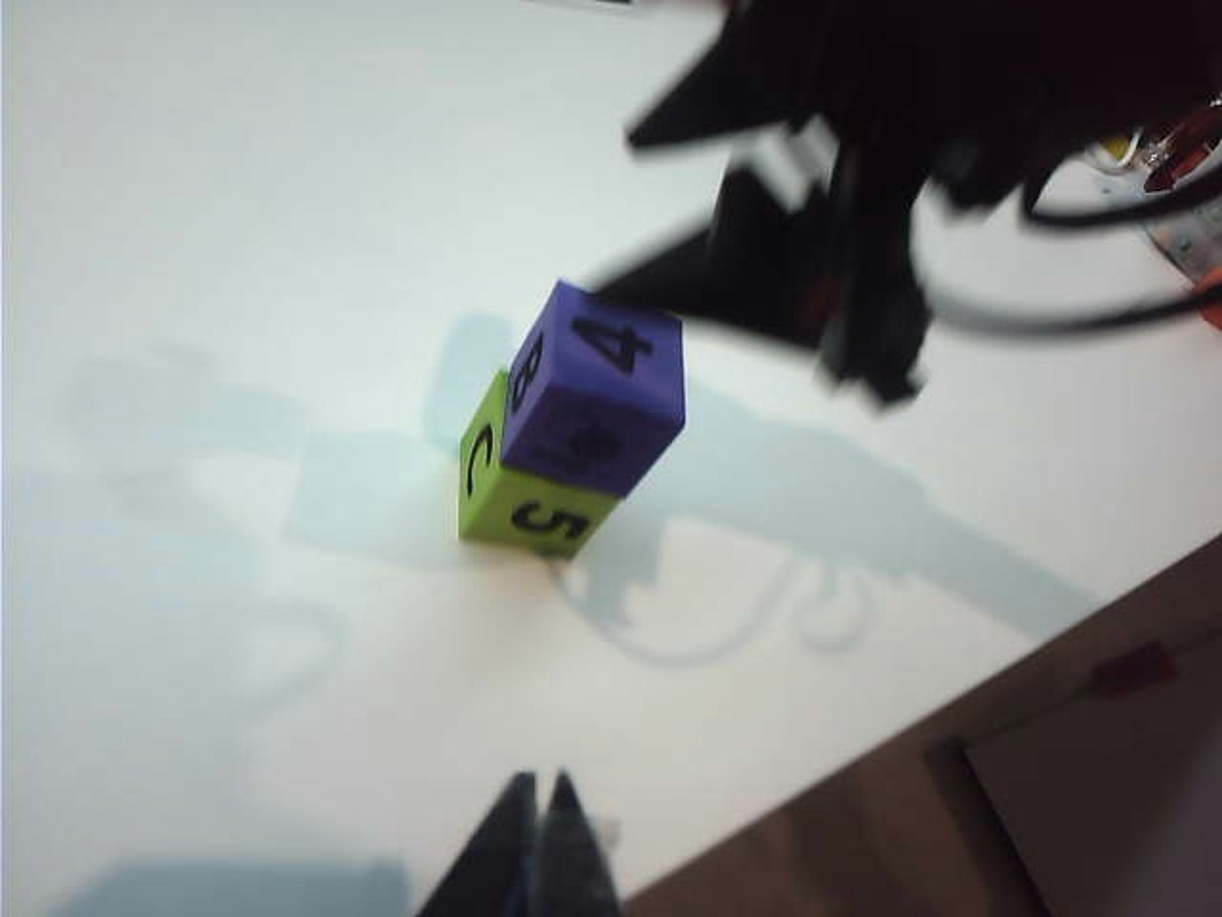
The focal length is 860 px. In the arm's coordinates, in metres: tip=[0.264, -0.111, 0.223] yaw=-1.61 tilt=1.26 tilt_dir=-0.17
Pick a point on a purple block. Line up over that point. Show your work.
Purple block: at (596, 373)
Going straight down, the gripper lands: below the image
Error right in the image ≈ 0.035 m
Error up in the image ≈ 0.178 m
Image right, in the arm's axes = (cos(yaw), sin(yaw)) = (cos(-1.61), sin(-1.61)) = (-0.039, -0.999)
Image up, in the arm's axes = (-sin(yaw), cos(yaw)) = (0.999, -0.039)
Move = error right × image right + error up × image up = 0.035 × (-0.039, -0.999) + 0.178 × (0.999, -0.039) = (0.176, -0.042) m
Target = tip + move = (0.264, -0.111) + (0.176, -0.042) = (0.440, -0.153) m
Distance to move = √(0.176² + (-0.042)²) = 0.181 m
Lined up already (within 0.02 m)? 0.181 ≥ 0.02, so no
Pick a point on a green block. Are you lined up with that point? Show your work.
Green block: at (506, 505)
Going straight down, the gripper lands: below the image
Error right in the image ≈ 0.025 m
Error up in the image ≈ 0.169 m
Image right, in the arm's axes = (cos(yaw), sin(yaw)) = (cos(-1.61), sin(-1.61)) = (-0.039, -0.999)
Image up, in the arm's axes = (-sin(yaw), cos(yaw)) = (0.999, -0.039)
Move = error right × image right + error up × image up = 0.025 × (-0.039, -0.999) + 0.169 × (0.999, -0.039) = (0.168, -0.032) m
Target = tip + move = (0.264, -0.111) + (0.168, -0.032) = (0.432, -0.143) m
Distance to move = √(0.168² + (-0.032)²) = 0.171 m
Lined up (within 0.02 m)? 0.171 ≥ 0.02, so no
